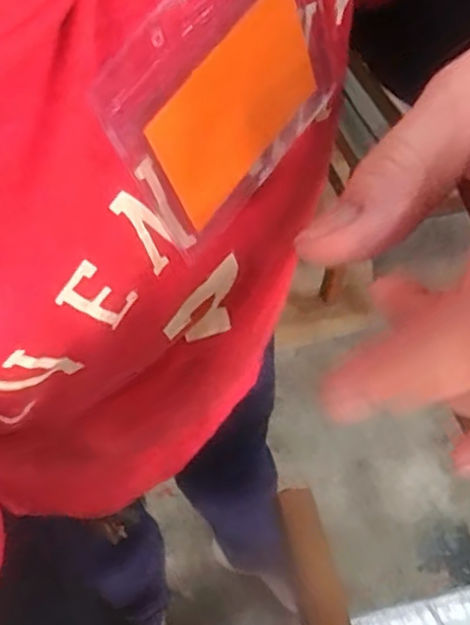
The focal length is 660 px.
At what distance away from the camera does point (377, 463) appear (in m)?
1.44

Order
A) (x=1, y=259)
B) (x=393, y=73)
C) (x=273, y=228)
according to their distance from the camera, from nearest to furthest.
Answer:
(x=1, y=259)
(x=273, y=228)
(x=393, y=73)

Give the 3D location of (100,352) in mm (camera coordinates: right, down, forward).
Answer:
(-51, 15, 249)

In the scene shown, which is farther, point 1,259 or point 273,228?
point 273,228

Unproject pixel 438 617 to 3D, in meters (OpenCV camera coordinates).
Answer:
(0.183, 0.274, 0.611)

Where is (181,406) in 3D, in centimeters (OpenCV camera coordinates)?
(-3.4, 6.0, 42.8)

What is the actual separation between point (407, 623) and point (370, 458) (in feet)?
2.77

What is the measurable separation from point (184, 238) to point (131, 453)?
9.99 inches

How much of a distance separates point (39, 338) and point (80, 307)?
1.6 cm

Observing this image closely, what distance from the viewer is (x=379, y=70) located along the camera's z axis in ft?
1.09

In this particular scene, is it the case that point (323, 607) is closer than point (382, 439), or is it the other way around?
point (323, 607)

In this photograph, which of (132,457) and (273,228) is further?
(132,457)

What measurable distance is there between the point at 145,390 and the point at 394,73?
206mm

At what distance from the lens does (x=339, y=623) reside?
1.850 feet

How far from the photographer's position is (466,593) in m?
0.62

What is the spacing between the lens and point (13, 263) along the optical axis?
18.9 centimetres

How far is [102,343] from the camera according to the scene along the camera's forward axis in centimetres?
24.5

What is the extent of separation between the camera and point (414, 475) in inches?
55.29

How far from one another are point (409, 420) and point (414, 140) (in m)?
1.33

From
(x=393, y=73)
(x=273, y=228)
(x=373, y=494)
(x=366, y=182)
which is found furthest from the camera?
(x=373, y=494)

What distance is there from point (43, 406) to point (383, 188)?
0.17 meters

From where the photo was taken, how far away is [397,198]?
0.495 feet

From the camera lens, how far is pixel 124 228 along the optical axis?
0.21 metres
